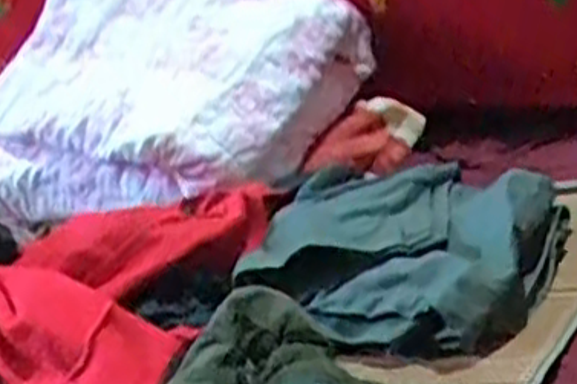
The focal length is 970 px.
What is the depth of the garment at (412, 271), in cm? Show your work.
Edges: (236, 267), (536, 293)
Actual size: about 28.8 cm
Apparent size = sqrt((536 - 236)^2 + (293 - 267)^2) = 301 px
Depth = focal length * actual size / apparent size = 970 * 28.8 / 301 = 92.8 cm
